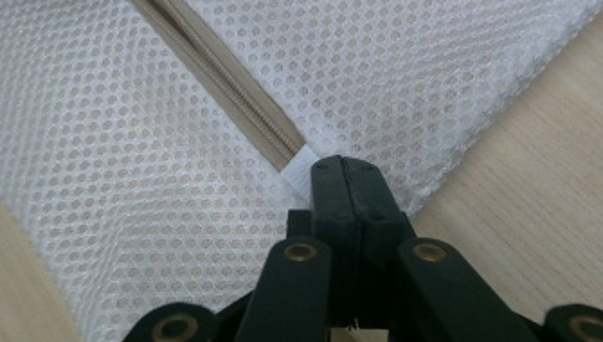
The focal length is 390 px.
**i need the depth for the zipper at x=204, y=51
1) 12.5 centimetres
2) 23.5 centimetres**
1

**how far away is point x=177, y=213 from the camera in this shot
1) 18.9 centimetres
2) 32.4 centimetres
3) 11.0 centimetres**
3

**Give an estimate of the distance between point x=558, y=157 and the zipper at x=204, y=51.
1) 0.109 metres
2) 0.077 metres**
1

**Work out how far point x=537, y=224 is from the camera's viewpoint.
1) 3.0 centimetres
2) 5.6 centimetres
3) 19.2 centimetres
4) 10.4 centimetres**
4

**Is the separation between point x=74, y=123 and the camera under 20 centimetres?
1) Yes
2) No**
1

